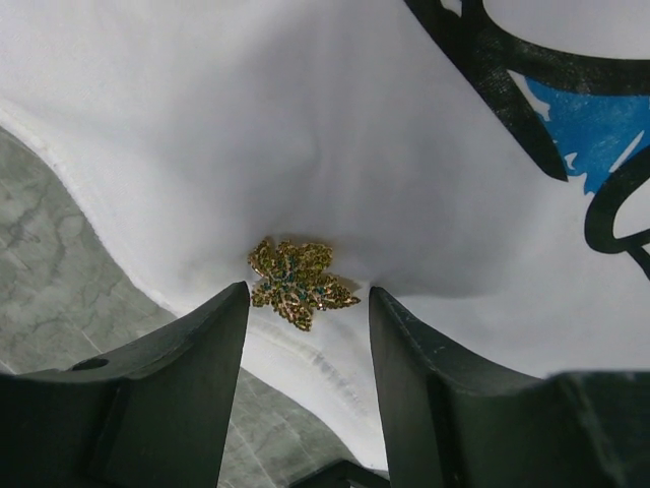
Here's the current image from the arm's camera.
To come in line with the gripper, the garment at [206, 127] has to travel across the image to the right.
The garment at [206, 127] is the target; the vertical direction the tiny gold-coloured metal brooch at [295, 285] needs to travel in the image is up.
